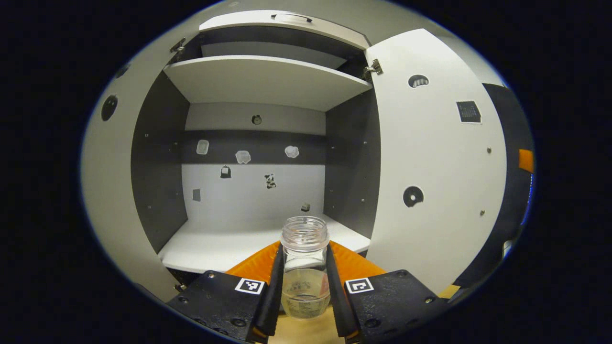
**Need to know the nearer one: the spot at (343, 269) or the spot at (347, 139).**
The spot at (343, 269).

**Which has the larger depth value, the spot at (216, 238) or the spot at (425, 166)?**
The spot at (216, 238).

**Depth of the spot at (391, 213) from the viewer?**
25.6 cm.

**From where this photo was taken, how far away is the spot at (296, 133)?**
47.2 cm.

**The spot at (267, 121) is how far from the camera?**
43.8 cm.

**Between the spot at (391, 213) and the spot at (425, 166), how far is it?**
12.2 cm.

